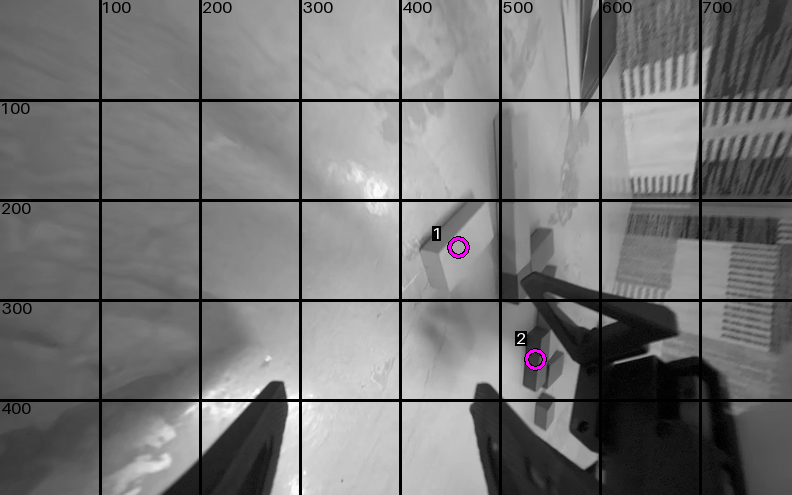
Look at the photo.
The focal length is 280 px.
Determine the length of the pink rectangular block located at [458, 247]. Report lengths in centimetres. 6.3 centimetres end to end.
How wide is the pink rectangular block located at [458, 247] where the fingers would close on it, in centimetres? Probably around 3.2 centimetres.
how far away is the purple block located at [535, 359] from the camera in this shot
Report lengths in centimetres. It's roughly 29.6 centimetres from the lens.
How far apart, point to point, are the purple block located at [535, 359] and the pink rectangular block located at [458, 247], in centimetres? roughly 20.9 centimetres
